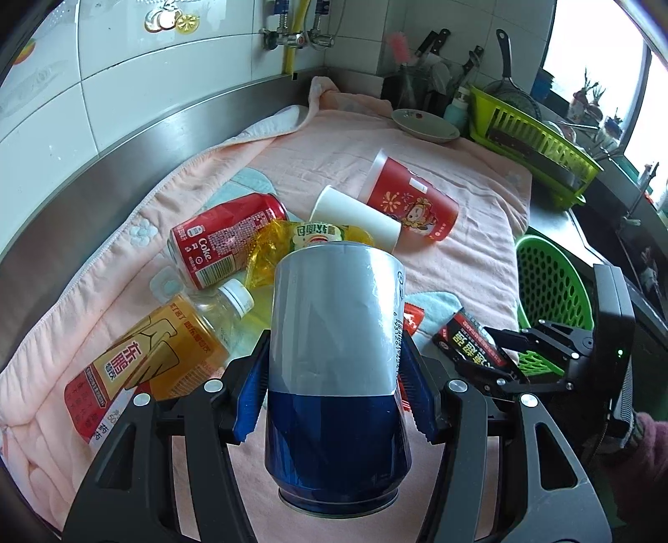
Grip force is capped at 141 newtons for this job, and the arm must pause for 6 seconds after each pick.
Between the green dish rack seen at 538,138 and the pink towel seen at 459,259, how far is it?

0.47 meters

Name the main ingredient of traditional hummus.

Chickpeas

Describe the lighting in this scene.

Bright daylight comes in through the window at the upper right.

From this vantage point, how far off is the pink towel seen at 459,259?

0.30 meters

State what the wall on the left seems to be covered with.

It seems to be covered with glossy white ceramic tiles.

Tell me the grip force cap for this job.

141 newtons

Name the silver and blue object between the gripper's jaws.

A drink can

